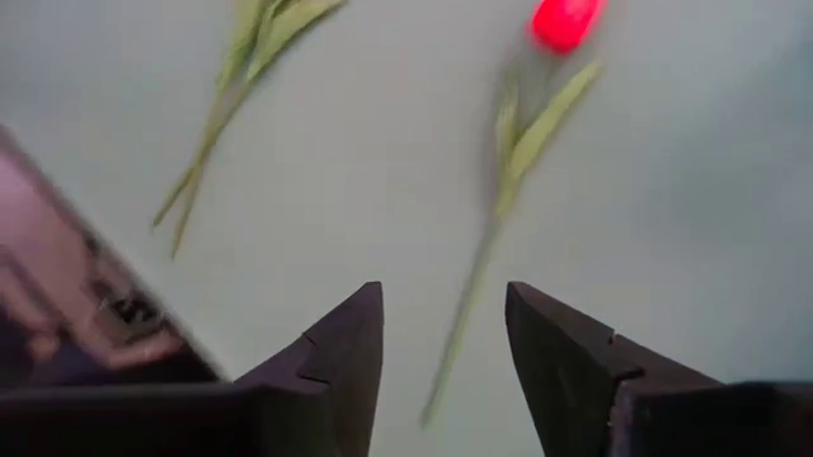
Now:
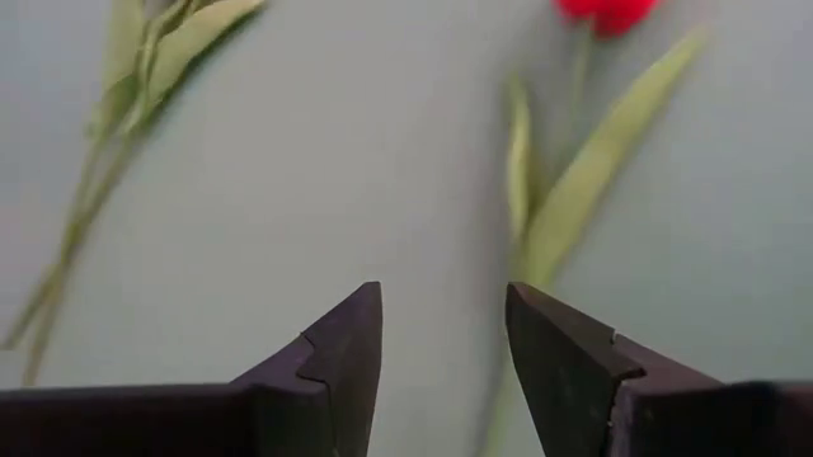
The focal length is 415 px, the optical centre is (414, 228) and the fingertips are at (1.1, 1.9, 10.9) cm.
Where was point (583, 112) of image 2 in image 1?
[545, 95]
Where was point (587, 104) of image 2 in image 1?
[547, 91]
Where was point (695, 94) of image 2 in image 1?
[599, 91]
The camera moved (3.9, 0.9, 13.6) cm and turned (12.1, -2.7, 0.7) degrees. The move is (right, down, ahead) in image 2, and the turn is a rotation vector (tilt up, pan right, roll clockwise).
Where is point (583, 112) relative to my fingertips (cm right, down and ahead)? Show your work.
In image 1: (545, 95)
Lens distortion: small
With the camera's turn undone = (545, 95) rotated by (-12.1, 2.7, -0.7) degrees = (560, 184)
Disparity in y = 184 - 112 = 72 px
Pixels from centre = 184 - 228 = -44 px
Depth = (focal length * move down - pixels from centre * move ahead) / disparity = (415 * 0.9 - (-44) * 13.6) / 72 = (373.5 - (-598.4)) / 72 = 971.9 / 72 = 13.5 cm
Right of the camera = (x - centre x) * depth / focal length = (583 - 414) * 13.5 / 415 = 5.5 cm
Down from the camera = (y - centre y) * depth / focal length = (112 - 228) * 13.5 / 415 = -3.8 cm
Offset = (right, down, depth) - fingertips = (5.5, -3.8, 13.5) - (1.1, 1.9, 10.9) = (4.4, -5.7, 2.6) cm
Is that point where the fingertips would close? no
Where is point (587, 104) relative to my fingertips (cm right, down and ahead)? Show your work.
In image 1: (547, 91)
Lens distortion: small
With the camera's turn undone = (547, 91) rotated by (-12.1, 2.7, -0.7) degrees = (561, 180)
Disparity in y = 180 - 104 = 76 px
Pixels from centre = 180 - 228 = -48 px
Depth = (focal length * move down - pixels from centre * move ahead) / disparity = (415 * 0.9 - (-48) * 13.6) / 76 = (373.5 - (-652.8)) / 76 = 1026.3 / 76 = 13.5 cm
Right of the camera = (x - centre x) * depth / focal length = (587 - 414) * 13.5 / 415 = 5.6 cm
Down from the camera = (y - centre y) * depth / focal length = (104 - 228) * 13.5 / 415 = -4.0 cm
Offset = (right, down, depth) - fingertips = (5.6, -4.0, 13.5) - (1.1, 1.9, 10.9) = (4.5, -5.9, 2.6) cm
Is that point where the fingertips would close? no
